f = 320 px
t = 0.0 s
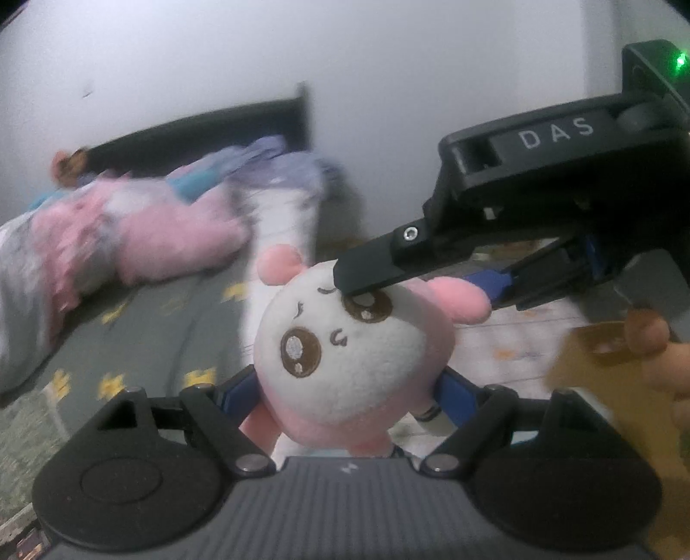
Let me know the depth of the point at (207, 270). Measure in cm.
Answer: 73.2 cm
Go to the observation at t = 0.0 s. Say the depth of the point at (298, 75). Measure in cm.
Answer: 145.6 cm
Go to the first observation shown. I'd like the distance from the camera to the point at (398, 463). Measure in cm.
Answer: 6.1 cm
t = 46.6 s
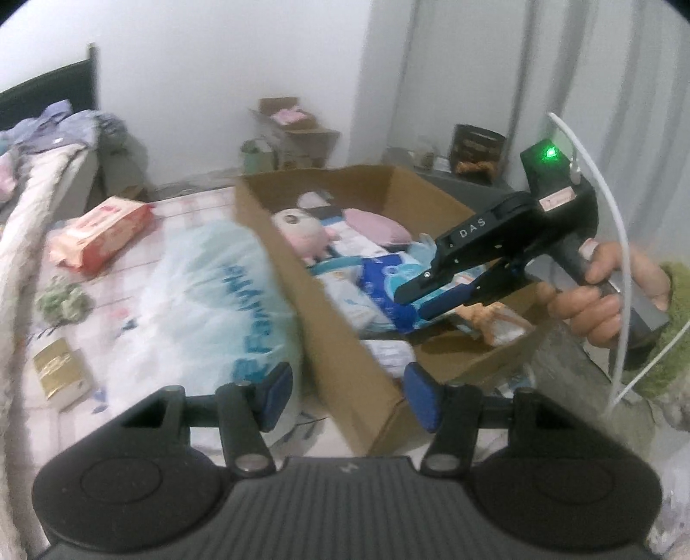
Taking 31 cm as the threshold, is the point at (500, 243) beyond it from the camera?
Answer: nope
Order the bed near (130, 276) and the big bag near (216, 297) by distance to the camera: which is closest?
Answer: the big bag
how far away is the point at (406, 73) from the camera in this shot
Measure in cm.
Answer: 147.0 cm
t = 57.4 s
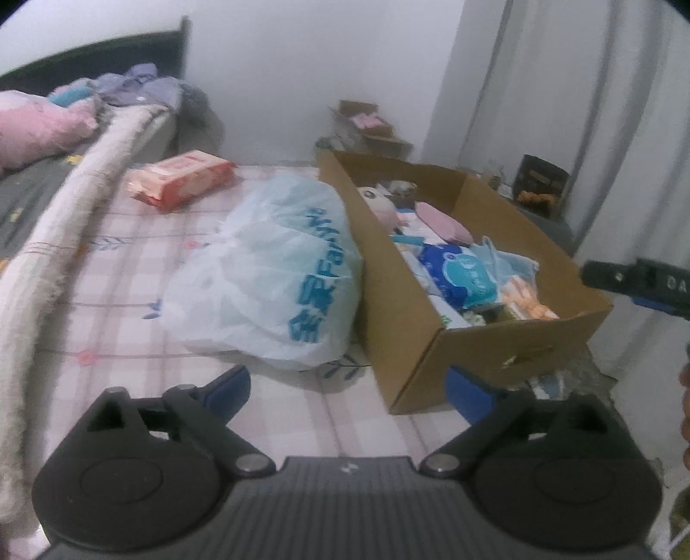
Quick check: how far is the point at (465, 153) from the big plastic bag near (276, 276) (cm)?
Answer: 184.0 cm
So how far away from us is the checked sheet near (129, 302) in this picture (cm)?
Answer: 31.0 cm
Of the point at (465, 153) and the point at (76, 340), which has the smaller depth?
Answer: the point at (76, 340)
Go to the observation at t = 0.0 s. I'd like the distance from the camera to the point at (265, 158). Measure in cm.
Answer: 148.6 cm
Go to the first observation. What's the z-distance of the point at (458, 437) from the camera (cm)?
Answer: 6.9 cm
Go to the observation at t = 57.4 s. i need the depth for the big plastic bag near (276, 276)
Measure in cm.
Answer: 25.0 cm
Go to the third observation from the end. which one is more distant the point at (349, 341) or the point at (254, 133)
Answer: the point at (254, 133)
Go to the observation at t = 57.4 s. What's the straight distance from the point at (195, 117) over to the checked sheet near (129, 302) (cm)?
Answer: 172.6 cm
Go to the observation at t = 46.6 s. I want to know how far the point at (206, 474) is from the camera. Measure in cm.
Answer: 5.3 cm
